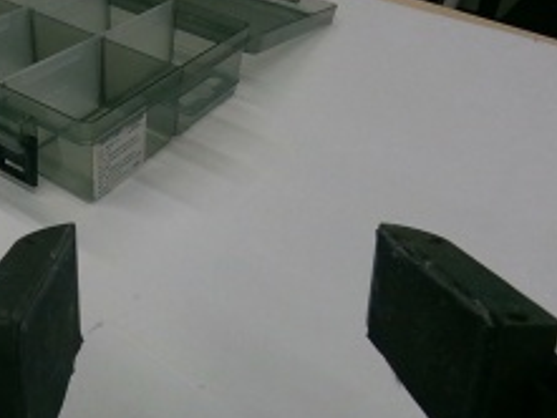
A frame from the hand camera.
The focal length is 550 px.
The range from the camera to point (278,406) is 176 mm.
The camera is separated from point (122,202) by 232 mm.
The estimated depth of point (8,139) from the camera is 210 mm.
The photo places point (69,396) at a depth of 161 mm.
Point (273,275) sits 219 mm from the camera.
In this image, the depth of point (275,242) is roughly 233 mm.
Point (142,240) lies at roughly 218 mm from the camera.
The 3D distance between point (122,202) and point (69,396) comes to 94 mm.
